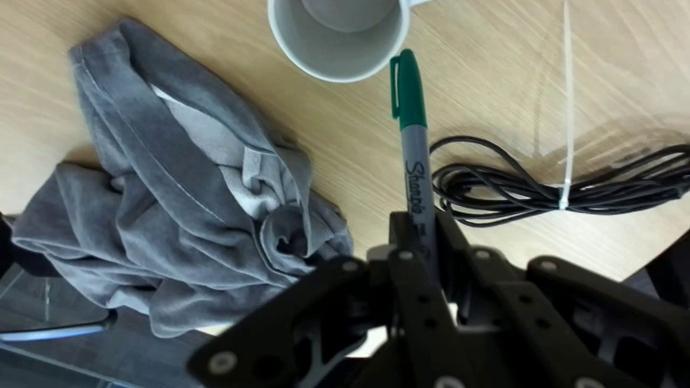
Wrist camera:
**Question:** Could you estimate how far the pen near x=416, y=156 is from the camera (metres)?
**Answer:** 0.170 m.

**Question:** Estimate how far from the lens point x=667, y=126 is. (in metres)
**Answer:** 0.402 m.

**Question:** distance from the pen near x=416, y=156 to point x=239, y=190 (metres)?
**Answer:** 0.303 m.

